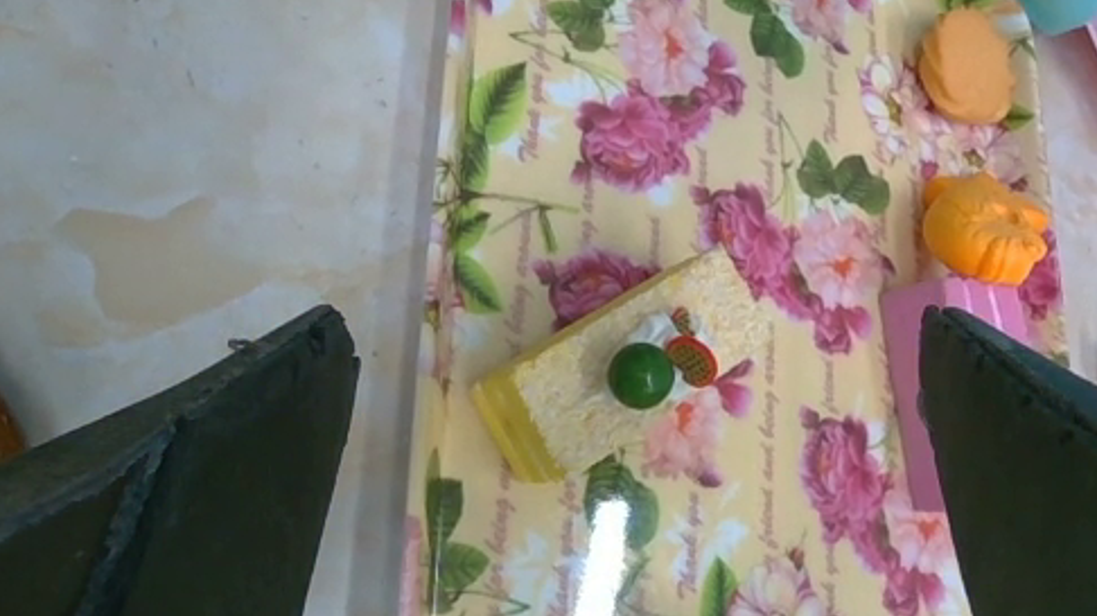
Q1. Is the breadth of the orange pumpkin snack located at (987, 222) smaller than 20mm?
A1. No.

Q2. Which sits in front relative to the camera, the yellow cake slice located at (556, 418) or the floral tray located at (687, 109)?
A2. The yellow cake slice.

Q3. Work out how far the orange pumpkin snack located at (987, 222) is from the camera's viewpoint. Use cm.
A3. About 29.0cm.

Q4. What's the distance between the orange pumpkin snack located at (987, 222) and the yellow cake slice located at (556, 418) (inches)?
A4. About 6.0in.

